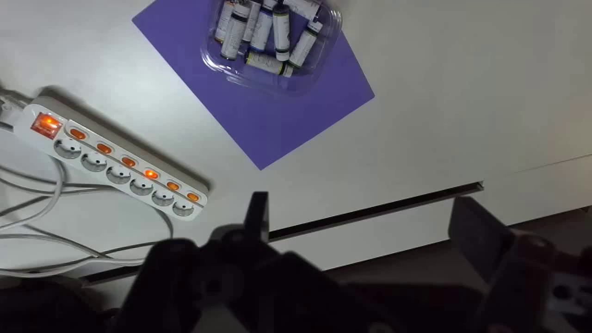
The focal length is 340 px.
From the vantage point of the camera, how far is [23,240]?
0.659m

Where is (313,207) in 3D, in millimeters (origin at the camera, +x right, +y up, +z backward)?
(34, -86, -743)

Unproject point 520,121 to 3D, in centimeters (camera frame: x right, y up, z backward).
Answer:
(46.9, 9.9, -71.6)

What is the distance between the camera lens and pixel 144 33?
50.4cm

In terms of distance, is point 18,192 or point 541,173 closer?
point 18,192

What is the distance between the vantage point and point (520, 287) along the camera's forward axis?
0.281 feet

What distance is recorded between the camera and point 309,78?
0.583m

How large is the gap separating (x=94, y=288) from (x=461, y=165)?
858mm

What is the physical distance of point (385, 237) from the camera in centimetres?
83.2

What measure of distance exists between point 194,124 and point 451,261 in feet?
2.272

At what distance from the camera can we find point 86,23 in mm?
486

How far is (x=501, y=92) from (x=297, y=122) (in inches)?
16.12

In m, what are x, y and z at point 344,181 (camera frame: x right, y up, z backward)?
(0.098, -0.027, -0.718)

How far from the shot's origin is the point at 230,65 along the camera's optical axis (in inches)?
21.42

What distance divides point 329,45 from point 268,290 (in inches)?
20.32

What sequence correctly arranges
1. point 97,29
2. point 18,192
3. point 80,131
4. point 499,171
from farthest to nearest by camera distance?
point 499,171, point 18,192, point 80,131, point 97,29

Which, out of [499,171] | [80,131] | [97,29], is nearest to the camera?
[97,29]

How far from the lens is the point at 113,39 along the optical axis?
1.650 ft

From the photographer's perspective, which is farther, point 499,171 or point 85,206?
point 499,171

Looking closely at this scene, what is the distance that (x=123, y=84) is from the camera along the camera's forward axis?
539 millimetres

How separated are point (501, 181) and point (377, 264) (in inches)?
14.06

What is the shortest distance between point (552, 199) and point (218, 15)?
90.2cm

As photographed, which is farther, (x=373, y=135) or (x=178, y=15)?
(x=373, y=135)
